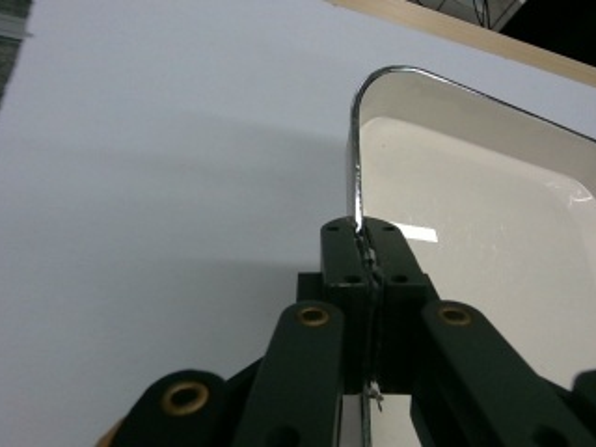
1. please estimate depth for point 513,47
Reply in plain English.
Its depth is about 54.8 centimeters.
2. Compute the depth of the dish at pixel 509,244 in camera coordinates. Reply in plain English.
About 16.3 centimeters from the camera.
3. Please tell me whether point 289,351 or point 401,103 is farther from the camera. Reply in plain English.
point 401,103
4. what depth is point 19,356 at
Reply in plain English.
Close to 15.2 centimeters.
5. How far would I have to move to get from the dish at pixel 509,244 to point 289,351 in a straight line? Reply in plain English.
Straight line: 13.7 centimeters.
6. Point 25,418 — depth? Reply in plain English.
It's roughly 14.3 centimeters from the lens.
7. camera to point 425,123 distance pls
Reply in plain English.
Around 16.8 centimeters.
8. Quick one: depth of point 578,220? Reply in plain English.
17.3 centimeters from the camera.
